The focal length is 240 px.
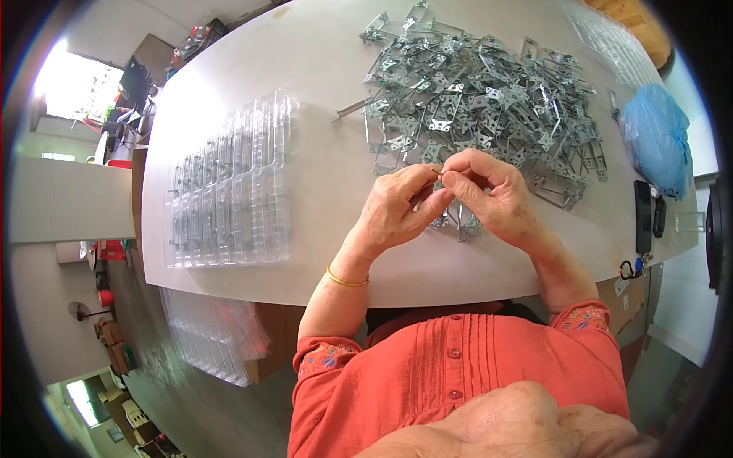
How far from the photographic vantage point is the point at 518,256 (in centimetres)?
33.8

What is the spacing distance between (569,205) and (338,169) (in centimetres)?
42.8

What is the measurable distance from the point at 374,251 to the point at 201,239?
0.421 metres

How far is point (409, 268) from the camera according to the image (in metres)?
0.382

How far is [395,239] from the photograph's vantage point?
27.6 cm

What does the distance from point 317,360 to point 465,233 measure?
291 millimetres

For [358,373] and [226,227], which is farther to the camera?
[226,227]

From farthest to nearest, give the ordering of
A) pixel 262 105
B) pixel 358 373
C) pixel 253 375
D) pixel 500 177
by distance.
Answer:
pixel 253 375
pixel 262 105
pixel 358 373
pixel 500 177

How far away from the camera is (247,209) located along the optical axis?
1.355 feet

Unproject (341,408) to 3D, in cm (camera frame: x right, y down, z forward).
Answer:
(-3.0, 19.7, 21.0)

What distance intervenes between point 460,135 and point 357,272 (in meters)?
0.265

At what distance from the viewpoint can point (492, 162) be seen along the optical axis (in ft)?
0.665

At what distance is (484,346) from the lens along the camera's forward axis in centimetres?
23.7

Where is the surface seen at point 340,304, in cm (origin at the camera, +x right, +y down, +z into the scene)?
(-4.1, 10.3, 33.7)

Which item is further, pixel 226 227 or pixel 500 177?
pixel 226 227

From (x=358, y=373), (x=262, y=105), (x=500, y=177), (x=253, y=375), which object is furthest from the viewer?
(x=253, y=375)

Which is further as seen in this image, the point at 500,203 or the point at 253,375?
the point at 253,375

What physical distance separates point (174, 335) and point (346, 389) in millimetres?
906

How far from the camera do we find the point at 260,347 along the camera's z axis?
2.156 ft

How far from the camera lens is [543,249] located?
0.708 feet

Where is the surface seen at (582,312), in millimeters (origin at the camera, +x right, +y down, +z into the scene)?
(316, 114, 219)

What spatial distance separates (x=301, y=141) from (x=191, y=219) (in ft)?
1.102

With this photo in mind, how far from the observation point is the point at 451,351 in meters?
0.248
